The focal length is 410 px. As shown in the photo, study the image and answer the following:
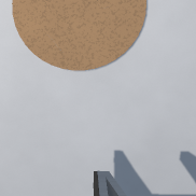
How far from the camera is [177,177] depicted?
1.211 feet

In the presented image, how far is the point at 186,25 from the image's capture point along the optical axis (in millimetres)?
308

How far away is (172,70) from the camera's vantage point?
1.060ft

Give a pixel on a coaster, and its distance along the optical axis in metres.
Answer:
(79, 4), 0.290 metres

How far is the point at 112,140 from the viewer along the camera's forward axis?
348mm

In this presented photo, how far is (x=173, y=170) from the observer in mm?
366

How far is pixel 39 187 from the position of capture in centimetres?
36.5
